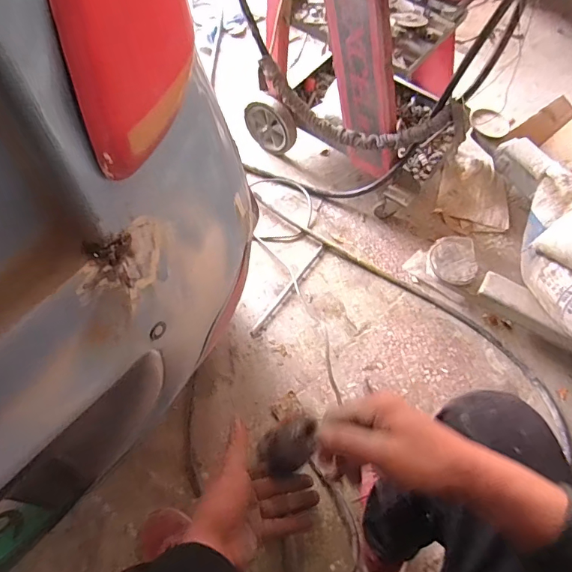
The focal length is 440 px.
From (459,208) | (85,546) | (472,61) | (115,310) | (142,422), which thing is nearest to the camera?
(115,310)

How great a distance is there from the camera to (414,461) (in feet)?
1.183

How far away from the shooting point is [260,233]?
4.142ft

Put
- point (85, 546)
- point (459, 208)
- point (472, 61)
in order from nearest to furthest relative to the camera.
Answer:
point (85, 546) < point (472, 61) < point (459, 208)

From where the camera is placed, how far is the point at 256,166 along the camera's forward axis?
1420 mm

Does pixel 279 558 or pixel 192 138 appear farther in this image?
pixel 279 558

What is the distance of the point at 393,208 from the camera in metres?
1.259

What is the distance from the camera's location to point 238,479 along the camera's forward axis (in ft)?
1.495

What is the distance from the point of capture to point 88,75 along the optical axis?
1.078ft

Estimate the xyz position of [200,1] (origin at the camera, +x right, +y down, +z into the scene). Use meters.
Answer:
(-0.356, -1.181, 1.823)

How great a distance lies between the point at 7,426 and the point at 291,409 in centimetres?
67.6

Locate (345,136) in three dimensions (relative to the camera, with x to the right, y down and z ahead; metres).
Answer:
(0.159, -0.403, 1.174)

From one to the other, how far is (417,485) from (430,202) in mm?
1126

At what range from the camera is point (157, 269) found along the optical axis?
488mm

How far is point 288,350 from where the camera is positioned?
1103 mm

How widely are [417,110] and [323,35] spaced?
0.446 metres

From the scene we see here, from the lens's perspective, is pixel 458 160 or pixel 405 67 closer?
pixel 405 67

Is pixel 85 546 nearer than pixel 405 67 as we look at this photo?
Yes

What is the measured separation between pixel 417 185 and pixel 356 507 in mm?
836

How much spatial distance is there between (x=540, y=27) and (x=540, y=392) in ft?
4.970

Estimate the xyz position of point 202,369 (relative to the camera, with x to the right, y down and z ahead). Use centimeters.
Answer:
(-20.0, 20.0, 103.4)

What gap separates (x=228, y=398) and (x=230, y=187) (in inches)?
22.93

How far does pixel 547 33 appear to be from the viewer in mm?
1772
